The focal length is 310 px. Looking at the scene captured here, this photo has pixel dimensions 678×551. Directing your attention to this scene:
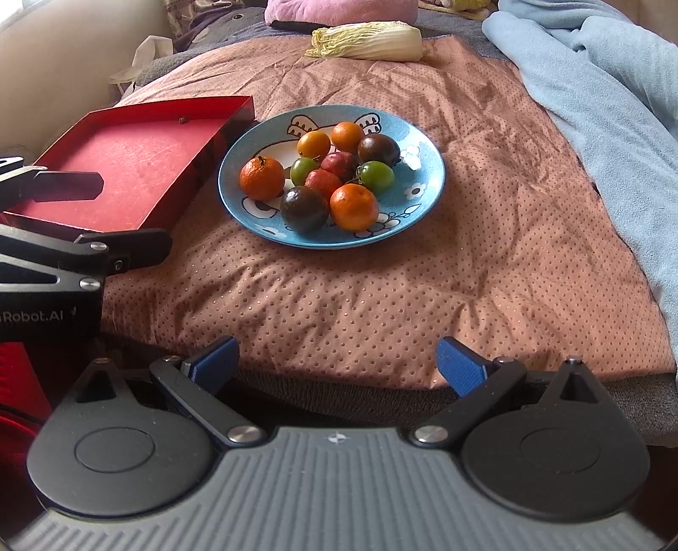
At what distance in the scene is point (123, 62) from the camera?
995 millimetres

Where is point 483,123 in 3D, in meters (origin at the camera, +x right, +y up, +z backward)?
(0.176, 0.172, -0.328)

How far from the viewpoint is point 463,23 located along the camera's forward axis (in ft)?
2.40

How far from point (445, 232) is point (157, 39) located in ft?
4.66

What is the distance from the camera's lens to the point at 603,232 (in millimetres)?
231

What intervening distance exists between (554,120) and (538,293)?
0.30m

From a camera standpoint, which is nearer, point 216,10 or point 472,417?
point 472,417

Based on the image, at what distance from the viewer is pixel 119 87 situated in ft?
3.29

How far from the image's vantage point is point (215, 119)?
0.36 metres

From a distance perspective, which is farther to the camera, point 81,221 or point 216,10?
point 216,10

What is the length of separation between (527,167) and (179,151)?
1.323 ft

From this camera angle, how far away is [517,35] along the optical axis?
1.277 feet

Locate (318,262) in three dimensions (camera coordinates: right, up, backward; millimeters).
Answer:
(-14, 3, -225)

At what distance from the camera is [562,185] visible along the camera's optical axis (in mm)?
284

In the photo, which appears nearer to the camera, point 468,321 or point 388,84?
point 468,321

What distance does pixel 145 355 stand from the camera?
20.5cm

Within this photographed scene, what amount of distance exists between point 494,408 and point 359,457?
0.124 feet
